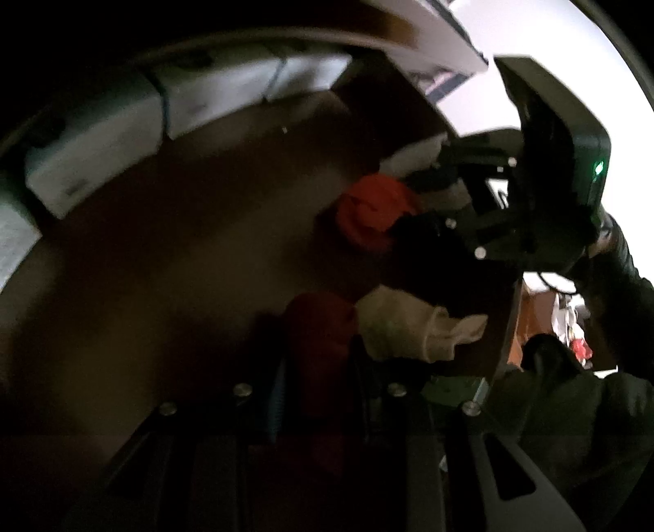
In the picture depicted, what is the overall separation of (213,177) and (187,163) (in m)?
0.02

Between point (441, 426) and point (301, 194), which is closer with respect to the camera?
point (441, 426)

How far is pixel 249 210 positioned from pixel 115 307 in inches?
3.59

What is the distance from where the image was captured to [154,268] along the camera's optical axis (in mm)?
105

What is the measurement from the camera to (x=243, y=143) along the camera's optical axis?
14.0cm

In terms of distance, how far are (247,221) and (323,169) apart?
0.228 feet

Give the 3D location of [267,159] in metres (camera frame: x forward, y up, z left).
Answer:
(0.146, 0.078, 0.034)

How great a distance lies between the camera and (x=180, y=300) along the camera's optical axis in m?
0.11

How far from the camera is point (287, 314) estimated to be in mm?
113

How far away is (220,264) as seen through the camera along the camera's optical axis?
0.12 meters

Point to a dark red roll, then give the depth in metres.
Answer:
(319, 327), 0.105 metres

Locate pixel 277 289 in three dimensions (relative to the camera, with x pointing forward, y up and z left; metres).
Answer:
(0.133, -0.005, 0.023)

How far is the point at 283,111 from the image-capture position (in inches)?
6.32

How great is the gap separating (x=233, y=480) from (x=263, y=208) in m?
0.13

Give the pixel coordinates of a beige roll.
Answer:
(409, 327)

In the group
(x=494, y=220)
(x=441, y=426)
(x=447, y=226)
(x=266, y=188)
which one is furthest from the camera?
(x=266, y=188)

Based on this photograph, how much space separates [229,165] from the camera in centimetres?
13.3

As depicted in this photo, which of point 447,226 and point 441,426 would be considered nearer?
point 441,426

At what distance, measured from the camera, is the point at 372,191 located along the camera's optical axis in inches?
5.42
